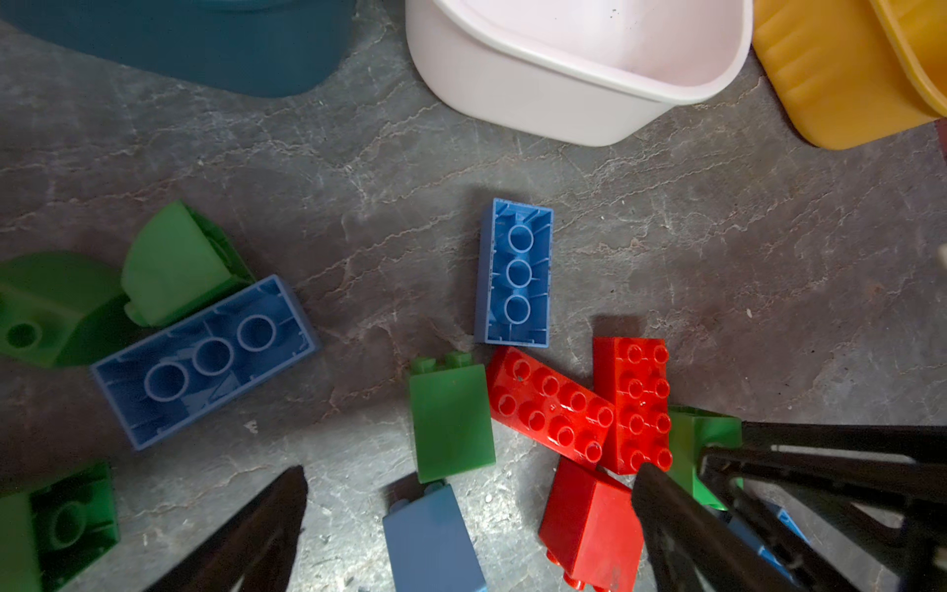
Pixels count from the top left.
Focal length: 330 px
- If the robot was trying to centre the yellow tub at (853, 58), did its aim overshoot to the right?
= no
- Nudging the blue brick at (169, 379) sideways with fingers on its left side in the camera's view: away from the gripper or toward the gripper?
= toward the gripper
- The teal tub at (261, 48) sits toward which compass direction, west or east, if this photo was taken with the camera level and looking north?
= west
